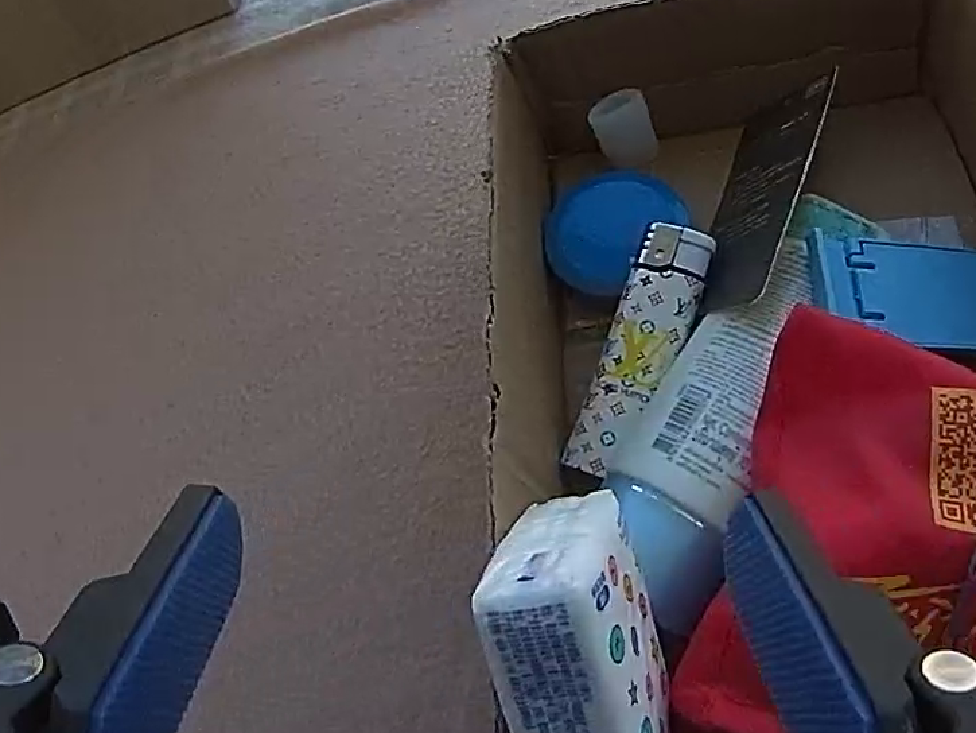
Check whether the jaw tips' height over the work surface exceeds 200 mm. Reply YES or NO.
NO.

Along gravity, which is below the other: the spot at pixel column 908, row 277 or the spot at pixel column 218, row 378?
spot at pixel column 218, row 378

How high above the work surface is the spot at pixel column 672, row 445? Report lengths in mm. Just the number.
36

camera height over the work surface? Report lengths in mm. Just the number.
244

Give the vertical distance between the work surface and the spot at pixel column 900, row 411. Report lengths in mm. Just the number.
60

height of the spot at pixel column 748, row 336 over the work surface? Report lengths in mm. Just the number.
35

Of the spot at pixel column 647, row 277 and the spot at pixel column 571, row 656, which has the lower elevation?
spot at pixel column 647, row 277

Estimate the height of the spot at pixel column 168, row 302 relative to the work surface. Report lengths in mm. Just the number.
0

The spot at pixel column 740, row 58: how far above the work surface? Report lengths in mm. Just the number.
34

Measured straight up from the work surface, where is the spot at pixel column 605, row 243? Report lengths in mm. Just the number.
25

